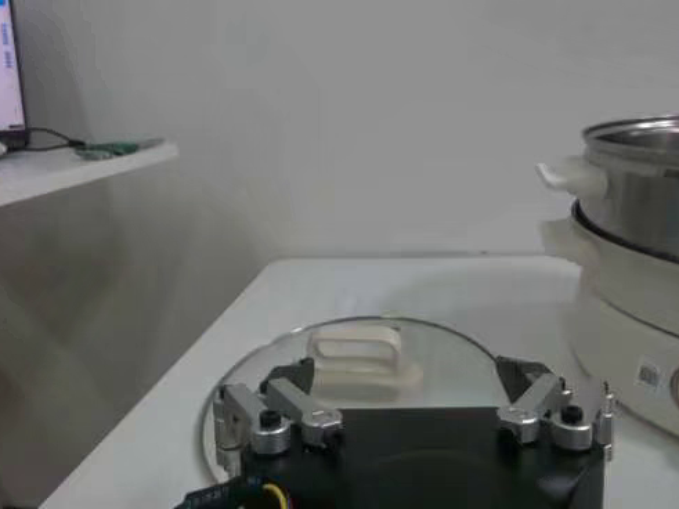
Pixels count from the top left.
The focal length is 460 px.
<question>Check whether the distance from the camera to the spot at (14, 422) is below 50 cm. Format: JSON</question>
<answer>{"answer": false}</answer>
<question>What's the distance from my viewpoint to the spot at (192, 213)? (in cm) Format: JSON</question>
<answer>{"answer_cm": 81.7}</answer>
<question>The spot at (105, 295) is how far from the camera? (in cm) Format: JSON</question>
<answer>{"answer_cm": 92.2}</answer>
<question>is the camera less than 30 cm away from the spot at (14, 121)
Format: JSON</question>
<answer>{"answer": false}</answer>
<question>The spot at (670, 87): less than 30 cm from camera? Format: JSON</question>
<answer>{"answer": false}</answer>
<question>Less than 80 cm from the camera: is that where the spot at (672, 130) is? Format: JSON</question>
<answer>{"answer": true}</answer>
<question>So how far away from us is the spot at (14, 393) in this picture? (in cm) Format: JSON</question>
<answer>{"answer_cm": 108.2}</answer>
